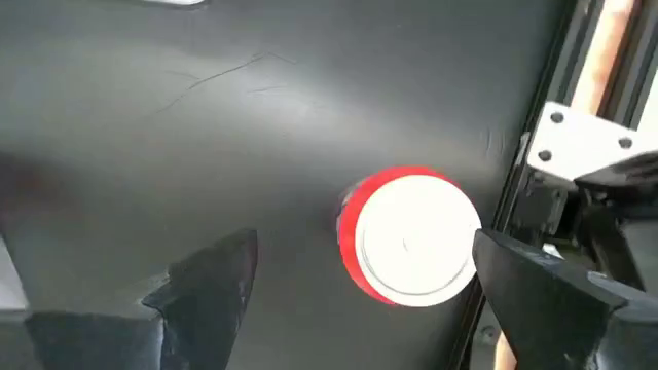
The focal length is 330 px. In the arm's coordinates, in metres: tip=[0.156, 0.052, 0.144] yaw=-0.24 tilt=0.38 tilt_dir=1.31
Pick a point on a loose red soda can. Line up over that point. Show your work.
Loose red soda can: at (408, 252)
Spot straight below the gripper: (360, 236)
Error right in the picture ≈ 0.018 m
Error up in the picture ≈ -0.006 m
Picture right, in the arm's axes = (cos(yaw), sin(yaw)) = (cos(-0.24), sin(-0.24)) = (0.971, -0.238)
Picture up, in the arm's axes = (-sin(yaw), cos(yaw)) = (0.238, 0.971)
Move = error right × picture right + error up × picture up = 0.018 × (0.971, -0.238) + (-0.006) × (0.238, 0.971) = (0.016, -0.010) m
Goal = tip + move = (0.156, 0.052) + (0.016, -0.010) = (0.172, 0.042) m
Length of the move = √(0.016² + (-0.010)²) = 0.019 m
Lined up already (within 0.02 m)? 0.019 < 0.02, so yes
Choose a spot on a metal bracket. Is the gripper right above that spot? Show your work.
Metal bracket: at (581, 134)
Spot straight below the gripper: (360, 236)
Error right in the picture ≈ 0.170 m
Error up in the picture ≈ 0.059 m
Picture right, in the arm's axes = (cos(yaw), sin(yaw)) = (cos(-0.24), sin(-0.24)) = (0.971, -0.238)
Picture up, in the arm's axes = (-sin(yaw), cos(yaw)) = (0.238, 0.971)
Move = error right × picture right + error up × picture up = 0.170 × (0.971, -0.238) + 0.059 × (0.238, 0.971) = (0.179, 0.017) m
Goal = tip + move = (0.156, 0.052) + (0.179, 0.017) = (0.335, 0.069) m
Length of the move = √(0.179² + 0.017²) = 0.180 m
Lined up (within 0.02 m)? 0.180 ≥ 0.02, so no
